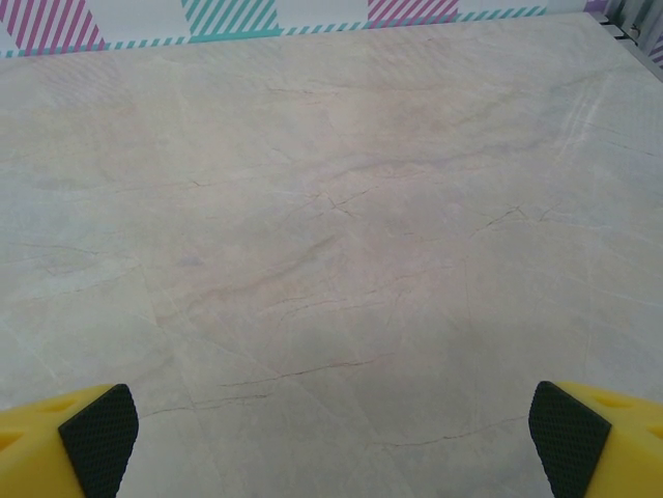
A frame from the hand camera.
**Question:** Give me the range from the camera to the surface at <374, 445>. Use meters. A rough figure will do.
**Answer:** 0.15 m

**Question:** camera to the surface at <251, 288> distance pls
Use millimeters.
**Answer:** 198 mm

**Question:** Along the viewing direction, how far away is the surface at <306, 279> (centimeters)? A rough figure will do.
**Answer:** 20 cm

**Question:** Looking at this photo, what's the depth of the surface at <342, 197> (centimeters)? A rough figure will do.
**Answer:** 23 cm

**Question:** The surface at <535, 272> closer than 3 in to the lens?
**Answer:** no

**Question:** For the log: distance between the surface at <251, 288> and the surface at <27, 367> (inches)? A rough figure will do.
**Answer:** 4 in

